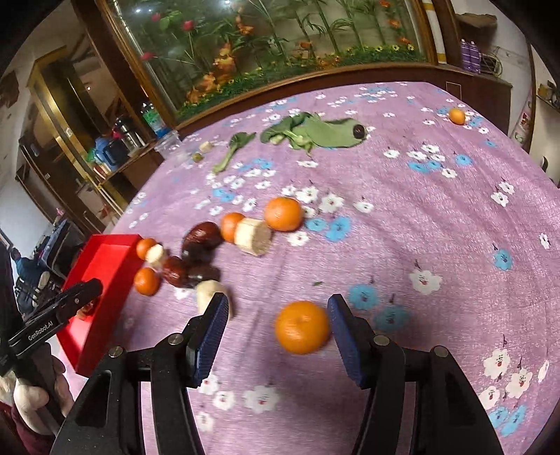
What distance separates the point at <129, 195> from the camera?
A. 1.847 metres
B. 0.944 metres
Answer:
A
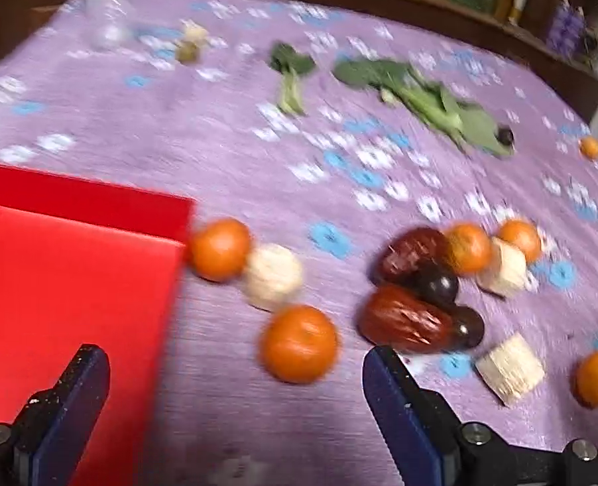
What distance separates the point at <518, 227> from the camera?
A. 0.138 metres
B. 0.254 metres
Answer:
B
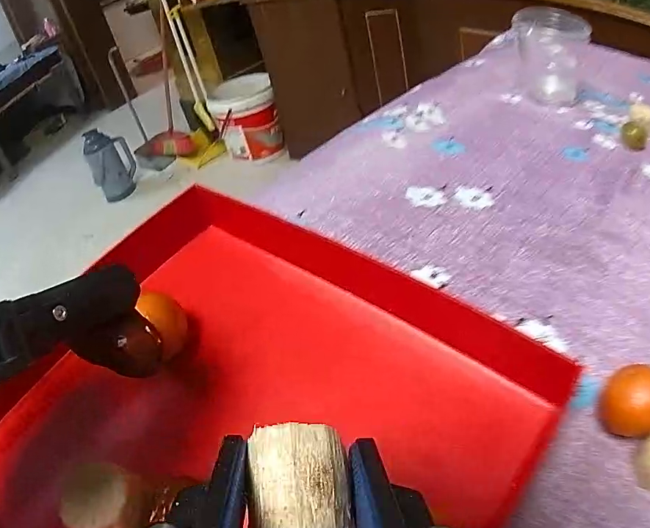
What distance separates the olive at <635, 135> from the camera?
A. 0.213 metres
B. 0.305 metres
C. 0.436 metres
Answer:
B
